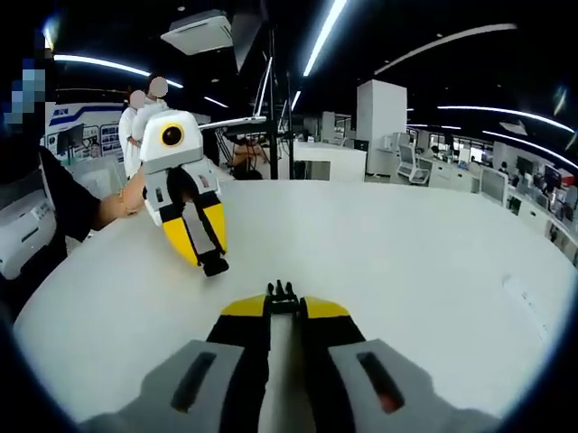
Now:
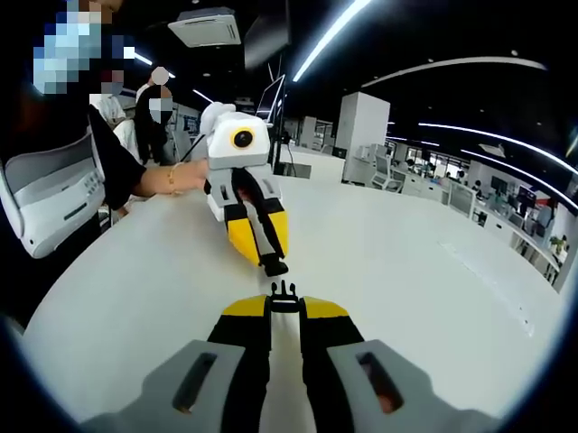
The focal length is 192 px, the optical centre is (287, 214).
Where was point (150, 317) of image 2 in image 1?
out of view
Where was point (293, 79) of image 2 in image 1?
[304, 74]
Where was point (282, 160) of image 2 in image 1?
[296, 158]
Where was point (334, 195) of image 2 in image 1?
[341, 202]
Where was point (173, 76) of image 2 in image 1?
[181, 86]
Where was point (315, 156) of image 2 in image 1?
[331, 151]
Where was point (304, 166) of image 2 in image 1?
[323, 162]
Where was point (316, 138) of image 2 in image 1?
[337, 133]
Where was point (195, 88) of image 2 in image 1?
[206, 95]
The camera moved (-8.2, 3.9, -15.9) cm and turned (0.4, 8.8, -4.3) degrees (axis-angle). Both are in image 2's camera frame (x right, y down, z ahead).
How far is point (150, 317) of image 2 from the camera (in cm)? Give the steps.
Match in image 1: out of view, so can't triangulate
Estimated depth ≈ 10.3 cm
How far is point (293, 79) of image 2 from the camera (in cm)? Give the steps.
Match in image 1: (304, 74)
Lens distortion: too large to triangulate
Estimated depth ≈ 405.1 cm
